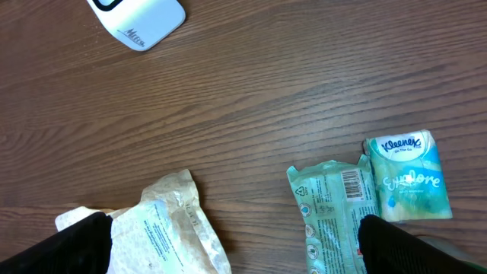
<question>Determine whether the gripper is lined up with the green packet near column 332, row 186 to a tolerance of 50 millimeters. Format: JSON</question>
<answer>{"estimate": false}</answer>
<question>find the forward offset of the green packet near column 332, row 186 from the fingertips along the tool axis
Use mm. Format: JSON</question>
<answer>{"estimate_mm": 120}</answer>
